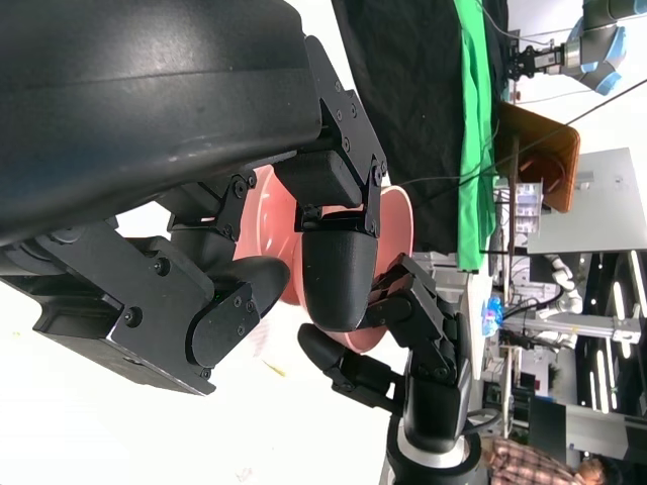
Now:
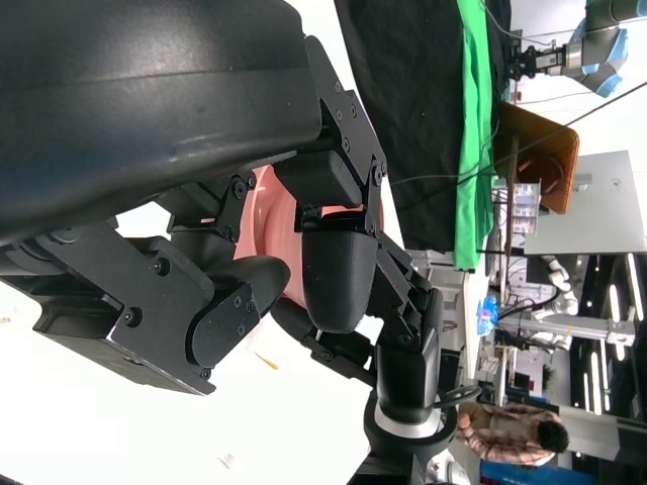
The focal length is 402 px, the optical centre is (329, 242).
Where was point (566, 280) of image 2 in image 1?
[570, 278]
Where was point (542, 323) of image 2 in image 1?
[547, 322]
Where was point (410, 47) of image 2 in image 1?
[409, 50]
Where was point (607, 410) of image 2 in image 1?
[614, 409]
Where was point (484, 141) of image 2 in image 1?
[485, 142]
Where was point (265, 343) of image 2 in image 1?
[271, 349]
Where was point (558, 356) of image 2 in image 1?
[564, 354]
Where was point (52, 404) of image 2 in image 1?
[60, 416]
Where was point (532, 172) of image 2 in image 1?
[533, 171]
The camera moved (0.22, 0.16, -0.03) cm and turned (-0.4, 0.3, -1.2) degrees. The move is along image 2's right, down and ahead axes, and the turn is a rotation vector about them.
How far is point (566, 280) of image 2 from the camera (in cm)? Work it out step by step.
Match in image 1: (570, 278)
Lens distortion: small
Without the rotation = (570, 278) rotated by (0.4, -0.3, 1.2) degrees = (566, 280)
Shift in x = 566 - 566 = 0 px, too small to triangulate
Depth by eye ~ 225.8 cm
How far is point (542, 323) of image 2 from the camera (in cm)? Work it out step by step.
Match in image 1: (547, 322)
Lens distortion: small
Without the rotation = (547, 322) rotated by (0.4, -0.3, 1.2) degrees = (542, 323)
Shift in x = 542 - 542 = 0 px, too small to triangulate
Depth by eye ~ 237.2 cm
